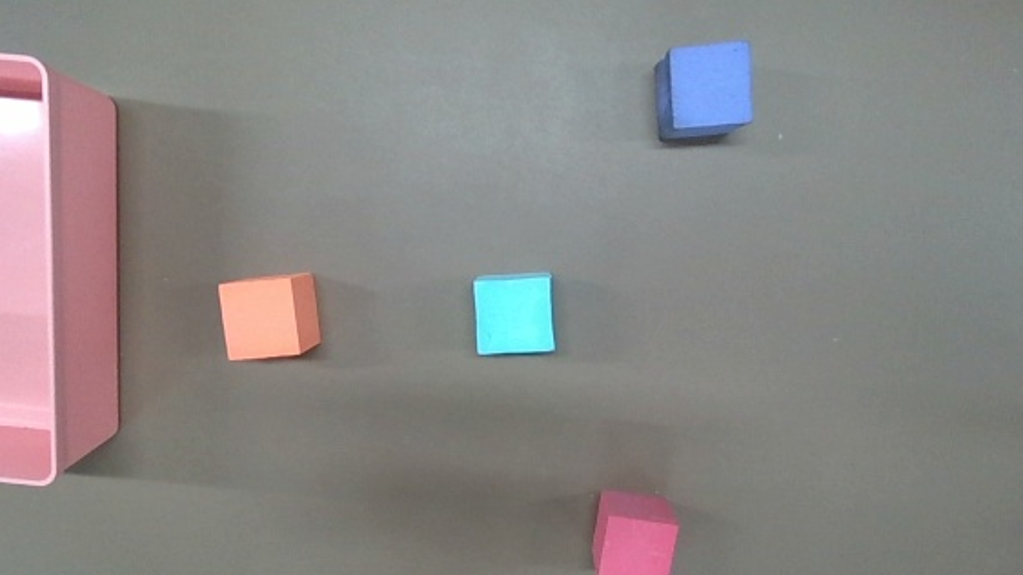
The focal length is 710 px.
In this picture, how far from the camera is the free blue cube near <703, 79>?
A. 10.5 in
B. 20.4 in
B.
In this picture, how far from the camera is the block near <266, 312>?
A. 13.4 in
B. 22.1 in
B.
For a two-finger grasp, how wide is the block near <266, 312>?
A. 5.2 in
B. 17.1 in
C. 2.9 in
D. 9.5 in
C.
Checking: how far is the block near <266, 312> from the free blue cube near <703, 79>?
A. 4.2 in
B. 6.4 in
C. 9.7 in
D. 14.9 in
D.
